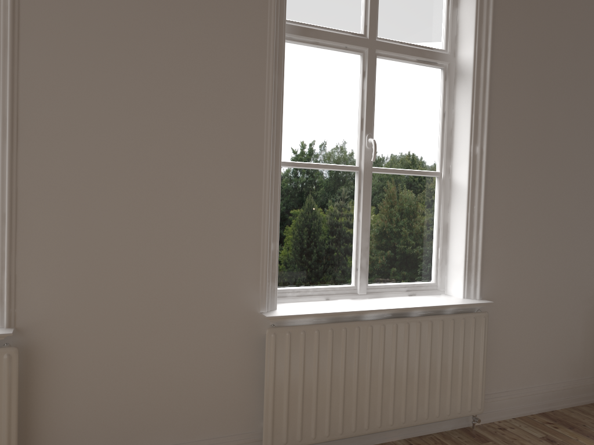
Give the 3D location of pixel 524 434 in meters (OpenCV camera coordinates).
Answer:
(1.16, 1.08, 2.62)

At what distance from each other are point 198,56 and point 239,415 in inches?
59.1

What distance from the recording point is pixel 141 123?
6.48ft

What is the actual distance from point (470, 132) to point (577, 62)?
86 centimetres

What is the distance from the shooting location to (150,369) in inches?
80.0

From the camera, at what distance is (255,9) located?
2.14m

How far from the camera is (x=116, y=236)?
1.96m

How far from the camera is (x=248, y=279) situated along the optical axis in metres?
2.18

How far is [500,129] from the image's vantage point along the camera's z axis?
2.72 metres

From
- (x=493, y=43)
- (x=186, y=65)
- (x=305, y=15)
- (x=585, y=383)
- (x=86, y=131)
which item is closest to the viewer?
(x=86, y=131)

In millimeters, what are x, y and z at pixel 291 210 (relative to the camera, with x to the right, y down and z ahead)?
(-27, -60, 2476)

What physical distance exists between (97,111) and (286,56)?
944 millimetres

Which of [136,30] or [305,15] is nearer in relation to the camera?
[136,30]

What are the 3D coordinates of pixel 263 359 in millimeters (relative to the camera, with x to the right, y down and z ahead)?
(-147, 594, 2227)

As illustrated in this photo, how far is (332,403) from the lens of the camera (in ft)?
7.51

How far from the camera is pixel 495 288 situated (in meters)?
2.75

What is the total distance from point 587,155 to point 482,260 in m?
0.98

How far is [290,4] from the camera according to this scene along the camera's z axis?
242cm

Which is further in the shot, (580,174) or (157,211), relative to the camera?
(580,174)

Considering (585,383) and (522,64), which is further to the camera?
(585,383)

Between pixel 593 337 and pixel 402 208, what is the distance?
148cm

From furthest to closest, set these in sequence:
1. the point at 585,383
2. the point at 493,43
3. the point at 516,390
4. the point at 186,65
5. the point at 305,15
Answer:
the point at 585,383
the point at 516,390
the point at 493,43
the point at 305,15
the point at 186,65

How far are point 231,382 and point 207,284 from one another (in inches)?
17.2
